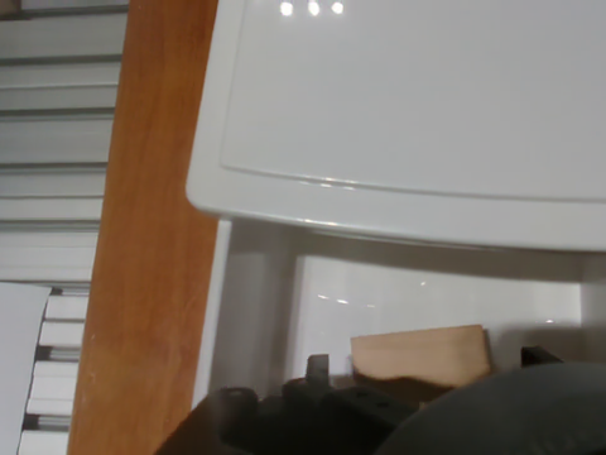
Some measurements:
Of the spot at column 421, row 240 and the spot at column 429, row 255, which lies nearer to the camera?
spot at column 421, row 240

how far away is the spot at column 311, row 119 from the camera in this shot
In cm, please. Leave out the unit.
19.1

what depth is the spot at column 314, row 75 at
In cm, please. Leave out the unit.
19.4

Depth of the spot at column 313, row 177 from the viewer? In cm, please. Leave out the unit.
18.6

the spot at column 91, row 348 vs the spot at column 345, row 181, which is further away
spot at column 91, row 348

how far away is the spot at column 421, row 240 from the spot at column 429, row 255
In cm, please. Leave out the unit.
9.2

